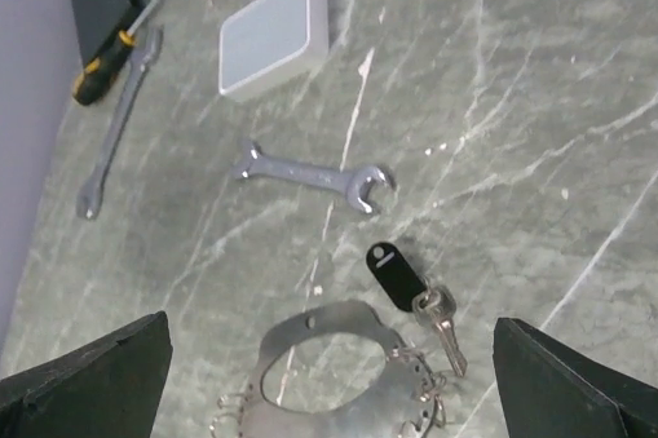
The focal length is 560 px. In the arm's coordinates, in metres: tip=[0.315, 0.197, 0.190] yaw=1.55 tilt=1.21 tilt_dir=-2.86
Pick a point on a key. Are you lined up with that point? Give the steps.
Key: pixel (433, 304)
Where the gripper would land if lowered straight down: (565, 357)
Gap right in the picture ≈ -0.074 m
Gap up in the picture ≈ 0.033 m
Picture right, in the arm's axes = (cos(yaw), sin(yaw)) = (cos(1.55), sin(1.55)) = (0.021, 1.000)
Picture up, in the arm's axes = (-sin(yaw), cos(yaw)) = (-1.000, 0.021)
Move = gap right × picture right + gap up × picture up = -0.074 × (0.021, 1.000) + 0.033 × (-1.000, 0.021) = (-0.035, -0.073) m
Target = tip + move = (0.315, 0.197) + (-0.035, -0.073) = (0.280, 0.124) m
Length of the move = √((-0.035)² + (-0.073)²) = 0.081 m
Lined up (within 0.02 m)? 0.081 ≥ 0.02, so no
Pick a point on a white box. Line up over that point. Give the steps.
White box: pixel (273, 36)
Where the gripper would land if lowered straight down: (565, 357)
Gap right in the picture ≈ -0.195 m
Gap up in the picture ≈ 0.253 m
Picture right, in the arm's axes = (cos(yaw), sin(yaw)) = (cos(1.55), sin(1.55)) = (0.021, 1.000)
Picture up, in the arm's axes = (-sin(yaw), cos(yaw)) = (-1.000, 0.021)
Move = gap right × picture right + gap up × picture up = -0.195 × (0.021, 1.000) + 0.253 × (-1.000, 0.021) = (-0.257, -0.190) m
Target = tip + move = (0.315, 0.197) + (-0.257, -0.190) = (0.058, 0.007) m
Length of the move = √((-0.257)² + (-0.190)²) = 0.320 m
Lined up to begin with (within 0.02 m)? 0.320 ≥ 0.02, so no
